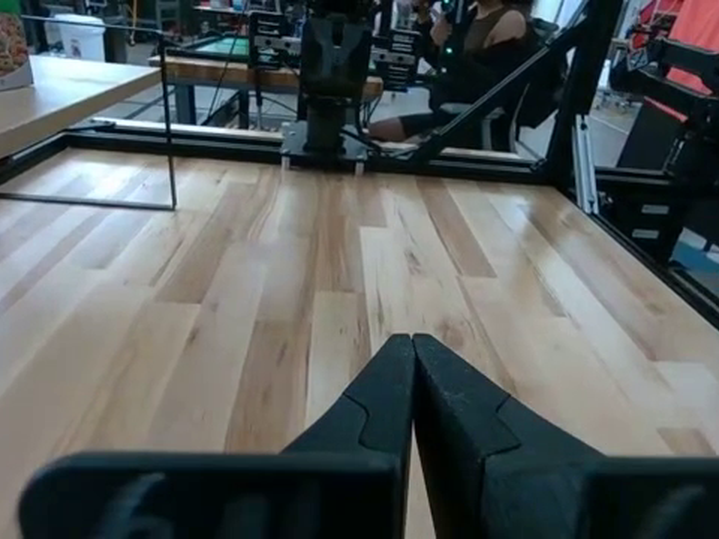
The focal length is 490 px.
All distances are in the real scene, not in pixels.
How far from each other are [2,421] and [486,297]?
36.5 cm

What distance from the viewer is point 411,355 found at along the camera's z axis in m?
0.092

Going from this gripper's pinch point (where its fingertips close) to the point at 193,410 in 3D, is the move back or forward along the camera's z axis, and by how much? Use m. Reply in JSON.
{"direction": "forward", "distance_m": 0.184}

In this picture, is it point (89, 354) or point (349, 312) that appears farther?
point (349, 312)

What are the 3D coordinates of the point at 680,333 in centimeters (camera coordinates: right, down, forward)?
(28.4, 5.6, 41.9)

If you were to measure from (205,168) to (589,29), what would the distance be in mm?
564

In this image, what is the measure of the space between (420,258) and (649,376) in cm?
23.0

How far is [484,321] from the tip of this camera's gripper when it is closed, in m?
0.314

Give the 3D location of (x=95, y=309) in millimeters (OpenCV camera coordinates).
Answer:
(-202, 30, 374)

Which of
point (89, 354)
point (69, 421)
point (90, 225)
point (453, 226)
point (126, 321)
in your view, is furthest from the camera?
point (453, 226)

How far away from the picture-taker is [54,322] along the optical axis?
13.97 inches

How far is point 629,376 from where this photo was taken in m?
0.359

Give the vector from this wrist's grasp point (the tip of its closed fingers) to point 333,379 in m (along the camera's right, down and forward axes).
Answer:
(-0.031, 0.055, 0.220)

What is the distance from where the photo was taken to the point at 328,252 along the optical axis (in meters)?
0.494

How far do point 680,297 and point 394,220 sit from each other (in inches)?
12.35

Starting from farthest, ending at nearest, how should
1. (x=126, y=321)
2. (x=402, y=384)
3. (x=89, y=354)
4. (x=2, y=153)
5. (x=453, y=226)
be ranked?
(x=453, y=226) > (x=126, y=321) > (x=89, y=354) > (x=2, y=153) > (x=402, y=384)

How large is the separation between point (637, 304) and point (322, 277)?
302 mm

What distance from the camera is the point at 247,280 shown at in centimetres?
43.3

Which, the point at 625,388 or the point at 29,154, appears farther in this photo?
the point at 29,154

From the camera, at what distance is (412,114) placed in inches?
100.43

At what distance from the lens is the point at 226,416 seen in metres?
0.292

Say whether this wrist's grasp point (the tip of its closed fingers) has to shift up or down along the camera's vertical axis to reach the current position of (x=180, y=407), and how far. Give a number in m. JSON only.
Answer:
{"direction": "down", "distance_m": 0.064}

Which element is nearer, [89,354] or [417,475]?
[417,475]

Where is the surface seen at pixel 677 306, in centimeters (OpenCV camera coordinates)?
(31.0, 3.6, 46.1)

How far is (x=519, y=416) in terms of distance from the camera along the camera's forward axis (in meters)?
0.067

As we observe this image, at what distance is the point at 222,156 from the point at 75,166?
0.192 m

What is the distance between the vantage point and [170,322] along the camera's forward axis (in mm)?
368
